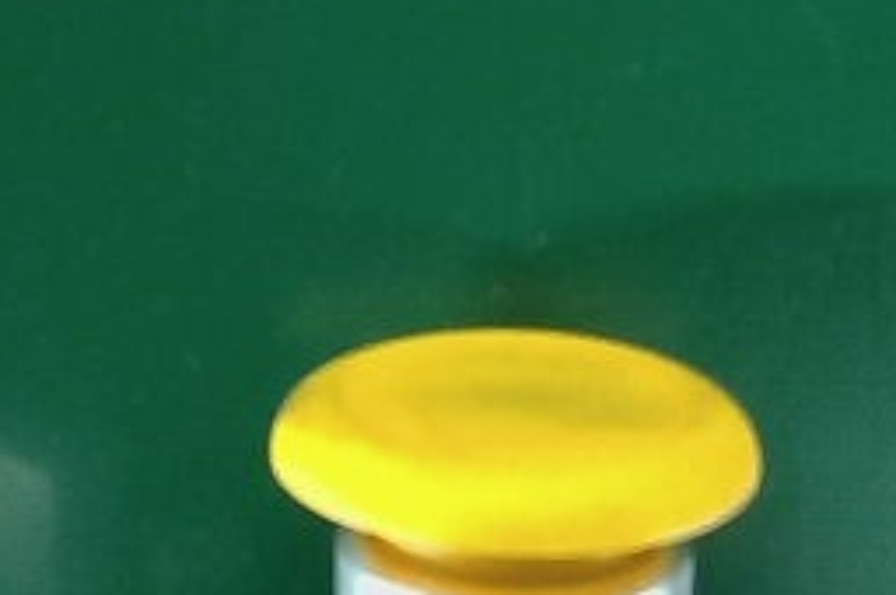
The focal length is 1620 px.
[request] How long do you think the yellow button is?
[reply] 0.042 metres
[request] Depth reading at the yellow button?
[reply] 0.134 metres
